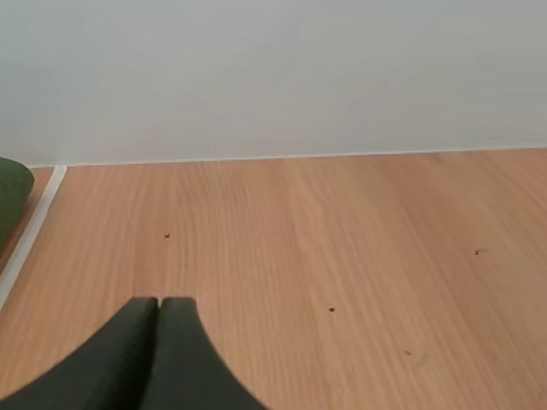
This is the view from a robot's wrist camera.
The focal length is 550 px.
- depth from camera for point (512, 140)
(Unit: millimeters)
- 510 mm
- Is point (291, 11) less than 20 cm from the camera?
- no
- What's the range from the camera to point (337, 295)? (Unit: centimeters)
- 34.0 cm
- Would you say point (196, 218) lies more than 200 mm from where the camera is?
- yes
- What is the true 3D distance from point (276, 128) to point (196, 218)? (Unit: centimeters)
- 12.2 cm
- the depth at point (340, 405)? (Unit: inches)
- 10.7 in
